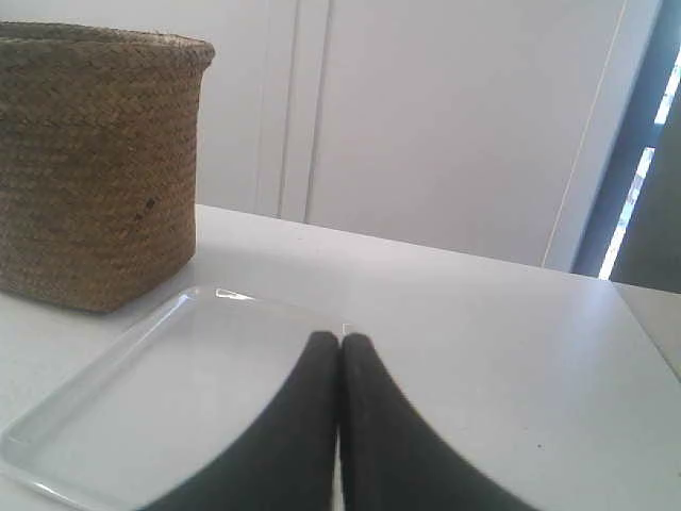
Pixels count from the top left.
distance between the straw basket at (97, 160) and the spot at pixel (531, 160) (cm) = 79.0
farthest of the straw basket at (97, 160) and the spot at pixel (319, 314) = spot at pixel (319, 314)
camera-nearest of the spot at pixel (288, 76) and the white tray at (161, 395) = white tray at (161, 395)
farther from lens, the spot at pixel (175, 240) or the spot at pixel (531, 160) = spot at pixel (531, 160)
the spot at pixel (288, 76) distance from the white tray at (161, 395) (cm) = 75.7
